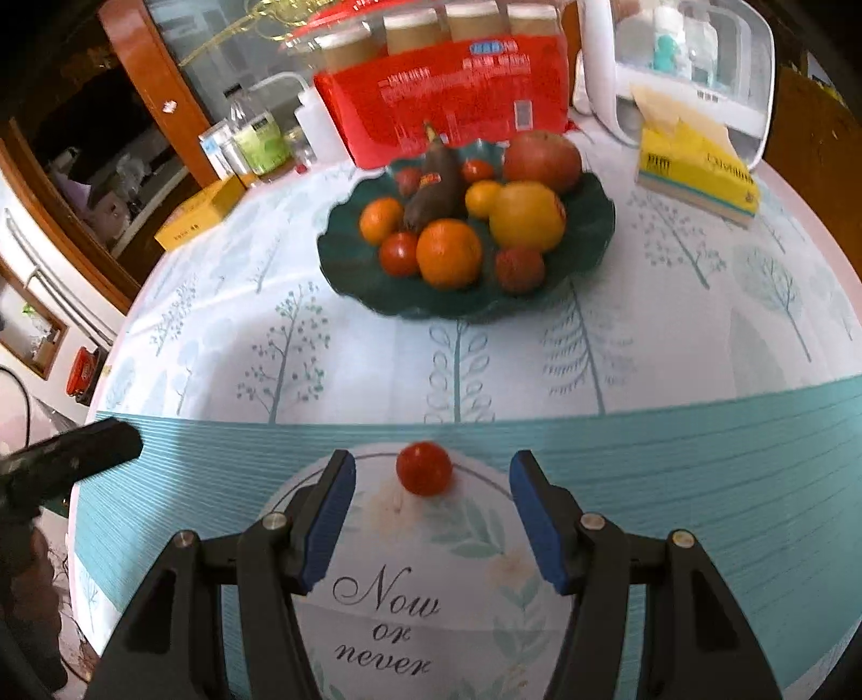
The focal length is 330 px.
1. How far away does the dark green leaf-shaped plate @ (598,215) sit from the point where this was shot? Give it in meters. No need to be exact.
Roughly 0.21 meters from the viewpoint.
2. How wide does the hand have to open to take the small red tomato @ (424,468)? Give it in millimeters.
It measures about 28 millimeters.
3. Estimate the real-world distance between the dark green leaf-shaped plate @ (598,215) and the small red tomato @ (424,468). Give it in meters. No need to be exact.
I'd say 0.22 meters.
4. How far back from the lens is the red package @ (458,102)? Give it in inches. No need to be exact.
I'd say 11 inches.
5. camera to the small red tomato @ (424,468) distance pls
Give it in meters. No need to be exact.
I'd say 0.15 meters.
